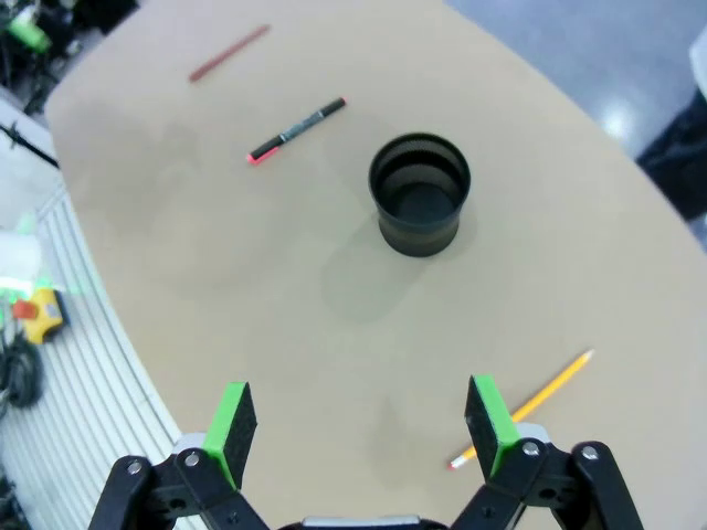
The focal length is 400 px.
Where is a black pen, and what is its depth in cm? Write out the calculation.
Position in the image: (296, 130)
Opposite edges: (248, 161), (343, 99)
Size in the image = sqrt((343 - 248)^2 + (161 - 99)^2) = 113 px
Physical size: about 13.3 cm
Depth = focal length * physical size / size in the image = 400 * 13.3 / 113 = 47.1 cm
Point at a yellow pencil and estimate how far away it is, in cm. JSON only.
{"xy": [525, 406], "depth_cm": 34.7}
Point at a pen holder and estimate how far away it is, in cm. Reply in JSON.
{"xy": [420, 209], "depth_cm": 40.3}
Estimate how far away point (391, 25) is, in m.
0.467
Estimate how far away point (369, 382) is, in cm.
38.2
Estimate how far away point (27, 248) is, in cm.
60.8
